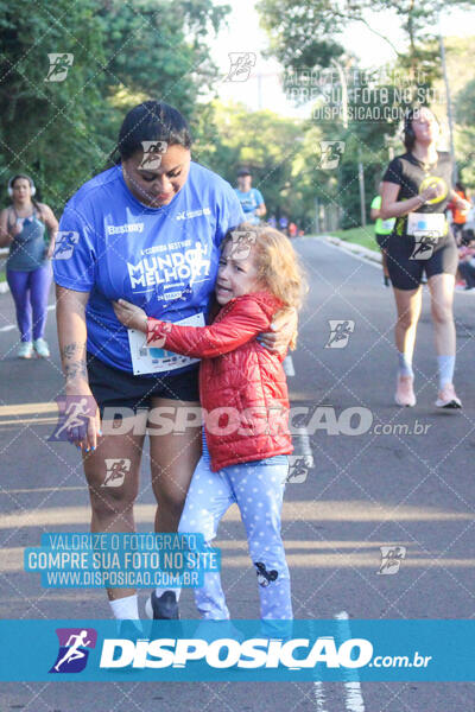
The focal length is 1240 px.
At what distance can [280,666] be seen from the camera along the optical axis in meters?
4.28

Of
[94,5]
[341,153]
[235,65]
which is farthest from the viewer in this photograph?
[94,5]

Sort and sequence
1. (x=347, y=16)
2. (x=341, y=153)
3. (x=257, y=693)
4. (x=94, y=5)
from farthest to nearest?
(x=347, y=16)
(x=94, y=5)
(x=341, y=153)
(x=257, y=693)

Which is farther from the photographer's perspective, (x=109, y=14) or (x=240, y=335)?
(x=109, y=14)

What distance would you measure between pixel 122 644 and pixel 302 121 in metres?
64.8

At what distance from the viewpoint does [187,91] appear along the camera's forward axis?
46250 millimetres

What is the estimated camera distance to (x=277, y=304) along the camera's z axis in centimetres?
420

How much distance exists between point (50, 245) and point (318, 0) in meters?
31.4

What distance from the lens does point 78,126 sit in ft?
94.5

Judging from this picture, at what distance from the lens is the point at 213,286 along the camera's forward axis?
4250 mm

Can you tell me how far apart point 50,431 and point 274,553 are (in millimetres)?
4734

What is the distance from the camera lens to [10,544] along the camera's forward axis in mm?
5871

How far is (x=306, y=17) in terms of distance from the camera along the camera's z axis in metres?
45.2

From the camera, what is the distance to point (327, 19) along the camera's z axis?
42656 mm

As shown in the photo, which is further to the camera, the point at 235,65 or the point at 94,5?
the point at 94,5

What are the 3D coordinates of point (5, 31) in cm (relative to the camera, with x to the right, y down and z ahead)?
(-473, -662, 2522)

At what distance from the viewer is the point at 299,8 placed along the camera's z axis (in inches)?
1726

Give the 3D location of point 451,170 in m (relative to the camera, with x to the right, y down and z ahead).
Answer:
(1.52, -1.32, 8.77)

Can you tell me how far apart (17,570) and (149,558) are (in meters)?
1.09

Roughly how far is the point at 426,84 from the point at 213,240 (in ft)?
126

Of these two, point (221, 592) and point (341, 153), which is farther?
point (341, 153)

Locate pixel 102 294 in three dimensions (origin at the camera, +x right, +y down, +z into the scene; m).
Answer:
(-0.45, -0.20, 4.14)

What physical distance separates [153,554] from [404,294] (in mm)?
4693
